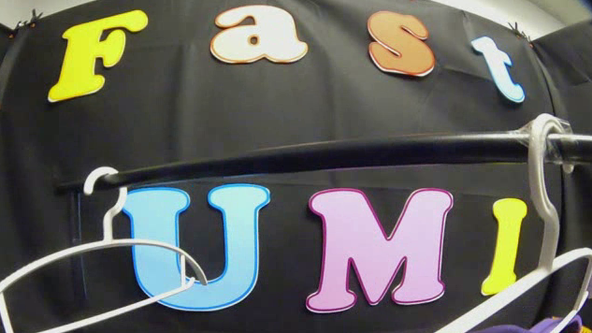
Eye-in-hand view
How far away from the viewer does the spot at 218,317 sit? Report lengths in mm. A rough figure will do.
562 mm
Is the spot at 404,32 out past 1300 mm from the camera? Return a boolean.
false
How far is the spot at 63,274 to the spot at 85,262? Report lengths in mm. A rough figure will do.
89 mm
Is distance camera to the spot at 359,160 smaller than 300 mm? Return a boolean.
true
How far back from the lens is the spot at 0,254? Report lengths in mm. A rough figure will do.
479 mm
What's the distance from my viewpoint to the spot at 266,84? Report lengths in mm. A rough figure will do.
663 mm
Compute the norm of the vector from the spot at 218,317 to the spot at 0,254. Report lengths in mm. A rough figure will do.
654 mm
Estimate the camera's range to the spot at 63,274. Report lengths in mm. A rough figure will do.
525 mm
